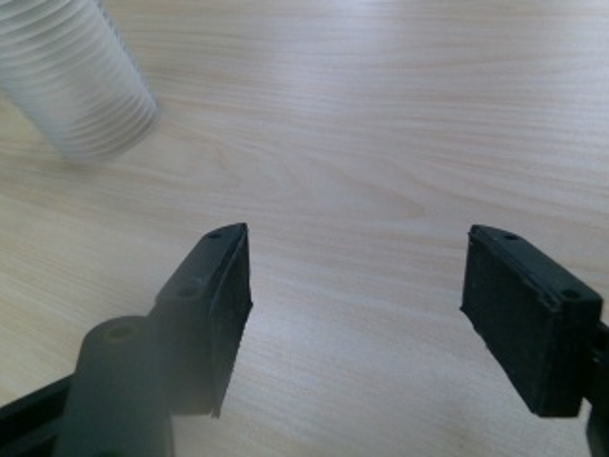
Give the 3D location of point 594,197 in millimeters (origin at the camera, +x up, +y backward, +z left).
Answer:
(13, -168, -122)

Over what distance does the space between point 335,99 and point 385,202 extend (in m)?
0.085

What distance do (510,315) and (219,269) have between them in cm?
5.9

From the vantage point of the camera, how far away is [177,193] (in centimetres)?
22.2

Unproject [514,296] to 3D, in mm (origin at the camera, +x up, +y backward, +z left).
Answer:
(-13, -80, -42)

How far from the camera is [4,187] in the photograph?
25.8 cm

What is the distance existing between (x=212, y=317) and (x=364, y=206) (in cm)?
12.7

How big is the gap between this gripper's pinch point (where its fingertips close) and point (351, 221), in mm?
76

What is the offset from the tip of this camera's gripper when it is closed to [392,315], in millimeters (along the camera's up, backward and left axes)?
(-26, -44, -20)

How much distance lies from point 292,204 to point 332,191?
0.067 ft

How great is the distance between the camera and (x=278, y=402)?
0.478 ft

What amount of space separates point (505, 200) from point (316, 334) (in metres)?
0.099

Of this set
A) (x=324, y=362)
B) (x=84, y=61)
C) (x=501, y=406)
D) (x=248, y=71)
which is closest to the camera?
(x=501, y=406)

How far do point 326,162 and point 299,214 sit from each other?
0.113 ft

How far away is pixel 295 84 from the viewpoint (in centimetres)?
26.1

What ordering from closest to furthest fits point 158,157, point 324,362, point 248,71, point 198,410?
point 198,410
point 324,362
point 158,157
point 248,71

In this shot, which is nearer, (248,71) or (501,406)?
(501,406)

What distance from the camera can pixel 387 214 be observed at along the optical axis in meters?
0.185

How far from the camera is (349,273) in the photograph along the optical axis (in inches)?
6.72

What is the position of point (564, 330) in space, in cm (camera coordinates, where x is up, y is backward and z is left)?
(-1.7, -6.9, -4.5)

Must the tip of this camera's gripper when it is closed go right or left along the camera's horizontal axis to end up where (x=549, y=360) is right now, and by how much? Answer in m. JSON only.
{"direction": "right", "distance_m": 0.030}

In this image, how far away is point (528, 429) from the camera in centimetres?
12.4

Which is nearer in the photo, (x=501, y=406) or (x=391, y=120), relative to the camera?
(x=501, y=406)

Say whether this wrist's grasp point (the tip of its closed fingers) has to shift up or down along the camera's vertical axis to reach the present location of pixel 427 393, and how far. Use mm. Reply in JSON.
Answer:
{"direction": "down", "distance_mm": 49}

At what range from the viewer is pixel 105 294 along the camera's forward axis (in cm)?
19.1

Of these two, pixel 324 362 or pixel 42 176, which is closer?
pixel 324 362

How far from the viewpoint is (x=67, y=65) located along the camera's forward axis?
0.704 ft
